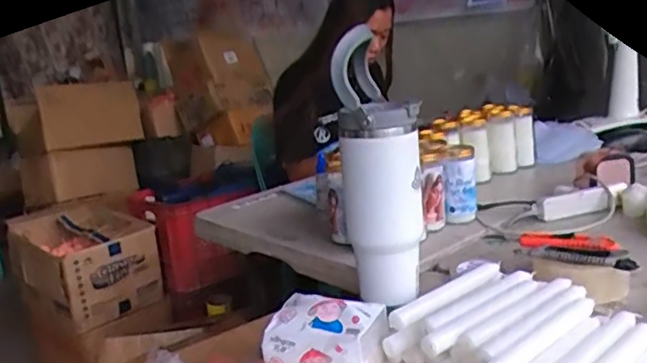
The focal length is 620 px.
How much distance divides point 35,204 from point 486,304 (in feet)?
7.17

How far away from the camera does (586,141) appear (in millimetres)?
1614

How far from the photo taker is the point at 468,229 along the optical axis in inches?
45.06

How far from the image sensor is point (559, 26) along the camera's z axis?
1.59 meters

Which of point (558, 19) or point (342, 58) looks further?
point (558, 19)

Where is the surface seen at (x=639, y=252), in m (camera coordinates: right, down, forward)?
(0.479, 0.108, 0.935)

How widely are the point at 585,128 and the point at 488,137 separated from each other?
0.41 metres

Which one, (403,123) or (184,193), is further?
(184,193)

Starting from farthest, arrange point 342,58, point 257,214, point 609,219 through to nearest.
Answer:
1. point 257,214
2. point 609,219
3. point 342,58

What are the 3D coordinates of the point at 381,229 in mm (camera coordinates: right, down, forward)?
(74, 62, 784)

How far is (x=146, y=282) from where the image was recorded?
78.16 inches

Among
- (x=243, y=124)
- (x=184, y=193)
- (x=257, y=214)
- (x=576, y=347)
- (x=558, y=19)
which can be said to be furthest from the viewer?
(x=243, y=124)

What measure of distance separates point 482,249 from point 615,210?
27.4cm

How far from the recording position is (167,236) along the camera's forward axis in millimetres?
2045

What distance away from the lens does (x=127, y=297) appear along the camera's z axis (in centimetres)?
194.7

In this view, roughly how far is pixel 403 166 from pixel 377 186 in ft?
0.14

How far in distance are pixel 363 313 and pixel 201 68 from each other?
230.3 cm

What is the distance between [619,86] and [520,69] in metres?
0.45

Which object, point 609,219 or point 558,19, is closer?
point 609,219

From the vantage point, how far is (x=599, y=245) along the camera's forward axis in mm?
840

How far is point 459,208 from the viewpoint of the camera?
113.2 centimetres

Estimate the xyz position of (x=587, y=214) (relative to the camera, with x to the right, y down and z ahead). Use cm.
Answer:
(47.5, 5.9, 110.7)

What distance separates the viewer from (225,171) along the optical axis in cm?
233.1
